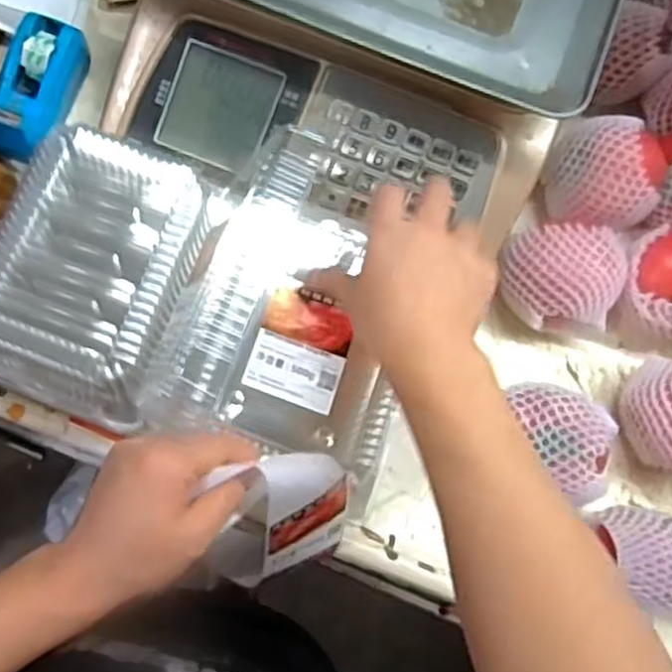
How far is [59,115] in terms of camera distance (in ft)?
1.818

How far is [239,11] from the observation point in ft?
1.745

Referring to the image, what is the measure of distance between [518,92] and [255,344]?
25.2cm

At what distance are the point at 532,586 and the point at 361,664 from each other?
110.4 centimetres

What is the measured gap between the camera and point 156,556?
0.375m

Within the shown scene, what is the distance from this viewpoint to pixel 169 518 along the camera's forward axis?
1.234 ft

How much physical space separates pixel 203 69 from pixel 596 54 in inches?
10.66

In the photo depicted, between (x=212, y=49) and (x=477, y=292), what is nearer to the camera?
(x=477, y=292)

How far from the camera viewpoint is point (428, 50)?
540mm

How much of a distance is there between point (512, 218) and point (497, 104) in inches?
3.28

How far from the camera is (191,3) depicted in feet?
1.729

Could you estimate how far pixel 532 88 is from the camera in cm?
54.2

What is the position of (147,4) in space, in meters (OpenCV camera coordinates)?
(-0.143, -0.250, 0.525)

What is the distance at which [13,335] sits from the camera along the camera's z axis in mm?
431

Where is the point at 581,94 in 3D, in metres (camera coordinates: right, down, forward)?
(0.155, -0.163, 0.535)

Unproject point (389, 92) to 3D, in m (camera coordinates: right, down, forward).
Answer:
(0.033, -0.178, 0.550)

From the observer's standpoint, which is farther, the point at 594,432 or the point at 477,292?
the point at 594,432

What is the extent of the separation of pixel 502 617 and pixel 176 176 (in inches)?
12.65

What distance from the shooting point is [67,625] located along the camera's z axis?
1.189 feet

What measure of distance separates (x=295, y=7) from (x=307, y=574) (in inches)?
43.62
